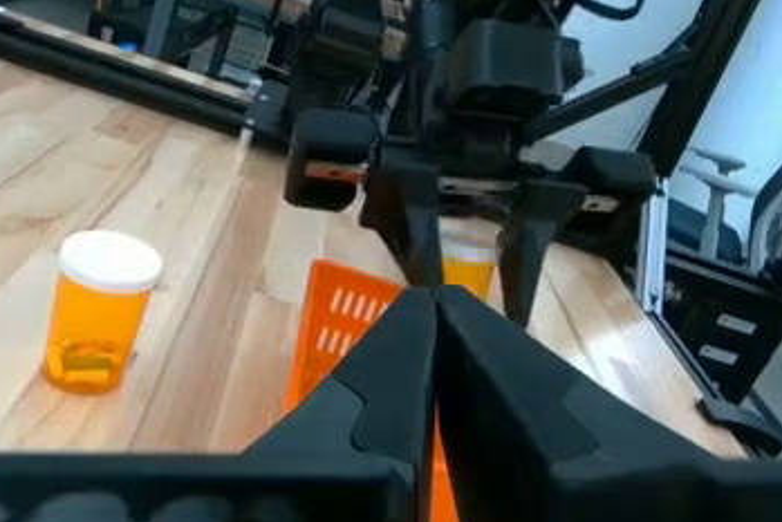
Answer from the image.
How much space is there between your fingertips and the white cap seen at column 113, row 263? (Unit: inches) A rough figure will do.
Estimated at 10 inches.
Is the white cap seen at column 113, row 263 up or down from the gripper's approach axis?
It's down.
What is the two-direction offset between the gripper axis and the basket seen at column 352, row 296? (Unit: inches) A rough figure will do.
It's 1 inch left and 6 inches down.
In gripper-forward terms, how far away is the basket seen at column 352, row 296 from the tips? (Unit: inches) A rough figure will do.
About 11 inches, forward only.
